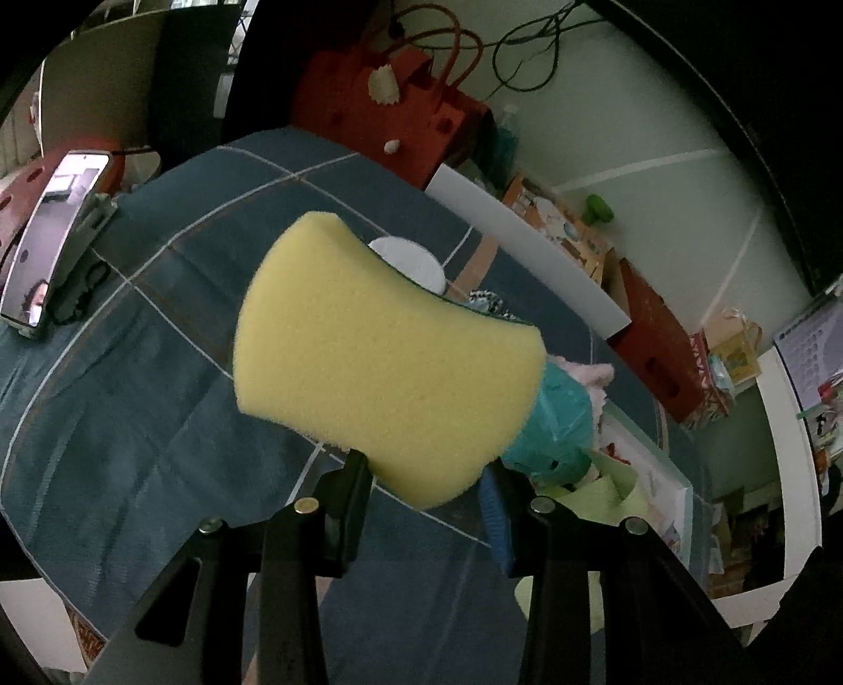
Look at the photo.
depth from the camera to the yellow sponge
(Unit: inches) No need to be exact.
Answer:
3 inches
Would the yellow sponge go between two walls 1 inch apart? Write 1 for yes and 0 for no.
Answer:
0
